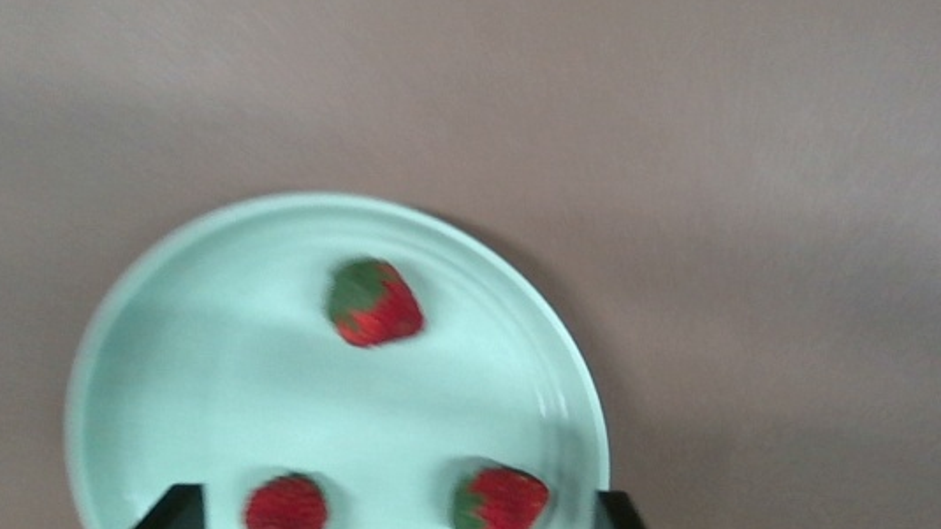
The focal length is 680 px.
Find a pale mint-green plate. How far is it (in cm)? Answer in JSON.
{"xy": [217, 380], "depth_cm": 26.8}
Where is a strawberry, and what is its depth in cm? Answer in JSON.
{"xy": [373, 308], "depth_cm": 23.0}
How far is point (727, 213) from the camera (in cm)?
24.4
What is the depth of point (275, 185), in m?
0.259
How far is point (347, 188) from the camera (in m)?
0.256
